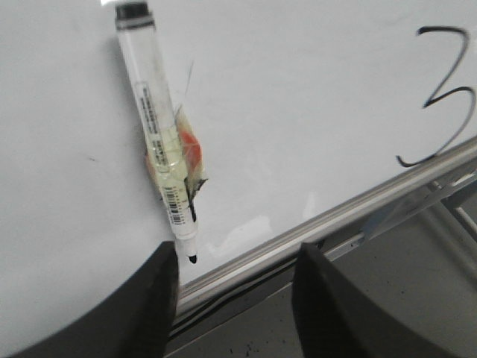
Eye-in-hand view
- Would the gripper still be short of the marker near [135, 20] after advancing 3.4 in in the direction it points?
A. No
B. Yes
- A
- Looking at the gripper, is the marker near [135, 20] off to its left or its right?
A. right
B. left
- B
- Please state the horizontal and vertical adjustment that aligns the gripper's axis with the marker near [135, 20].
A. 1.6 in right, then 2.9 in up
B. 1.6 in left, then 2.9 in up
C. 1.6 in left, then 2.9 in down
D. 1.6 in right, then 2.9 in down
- B
